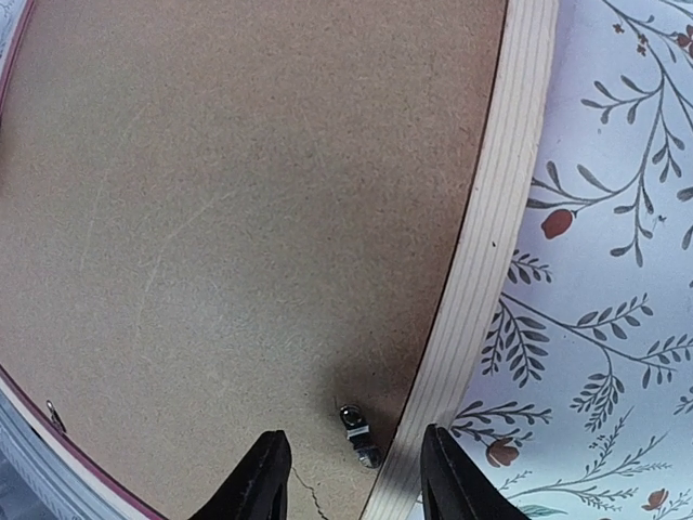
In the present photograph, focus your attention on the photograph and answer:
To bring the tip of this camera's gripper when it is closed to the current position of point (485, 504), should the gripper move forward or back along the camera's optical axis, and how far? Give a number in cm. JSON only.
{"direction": "back", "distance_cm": 3.8}

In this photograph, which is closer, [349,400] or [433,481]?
[433,481]

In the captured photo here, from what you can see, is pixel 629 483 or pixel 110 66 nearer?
pixel 629 483

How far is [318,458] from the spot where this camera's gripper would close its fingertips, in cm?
3.9

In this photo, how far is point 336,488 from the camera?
0.12 m

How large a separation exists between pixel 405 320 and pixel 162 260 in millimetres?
97

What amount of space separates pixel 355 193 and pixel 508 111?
0.171 ft

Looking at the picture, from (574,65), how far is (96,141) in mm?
203

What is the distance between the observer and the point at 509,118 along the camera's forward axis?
0.09 meters

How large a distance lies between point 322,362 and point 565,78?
0.403 ft

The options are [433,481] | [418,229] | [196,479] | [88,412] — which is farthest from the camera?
[88,412]

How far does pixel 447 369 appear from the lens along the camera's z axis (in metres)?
0.10

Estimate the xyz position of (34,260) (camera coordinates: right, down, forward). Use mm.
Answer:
(-191, 1, 167)

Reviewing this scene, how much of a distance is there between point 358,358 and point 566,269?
72mm

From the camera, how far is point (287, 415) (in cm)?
12.5

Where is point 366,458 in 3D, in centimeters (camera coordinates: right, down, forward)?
(0.6, 7.0, 11.5)

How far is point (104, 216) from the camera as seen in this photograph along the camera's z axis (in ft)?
0.48

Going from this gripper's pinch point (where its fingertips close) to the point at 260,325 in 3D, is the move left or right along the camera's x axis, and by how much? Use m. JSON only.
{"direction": "left", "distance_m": 0.032}

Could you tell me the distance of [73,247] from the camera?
0.15 m

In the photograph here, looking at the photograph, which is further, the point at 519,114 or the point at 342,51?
the point at 342,51

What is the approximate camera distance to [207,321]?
131mm

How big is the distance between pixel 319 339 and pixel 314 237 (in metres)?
0.03

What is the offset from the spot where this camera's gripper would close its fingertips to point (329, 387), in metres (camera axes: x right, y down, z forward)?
(-0.008, -0.009, 0.026)

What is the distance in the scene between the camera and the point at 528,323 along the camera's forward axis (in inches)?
4.12

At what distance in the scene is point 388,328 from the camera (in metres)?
0.11

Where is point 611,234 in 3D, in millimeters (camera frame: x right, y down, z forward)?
(81, -7, 95)

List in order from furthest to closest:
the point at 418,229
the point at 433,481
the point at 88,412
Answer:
1. the point at 88,412
2. the point at 418,229
3. the point at 433,481
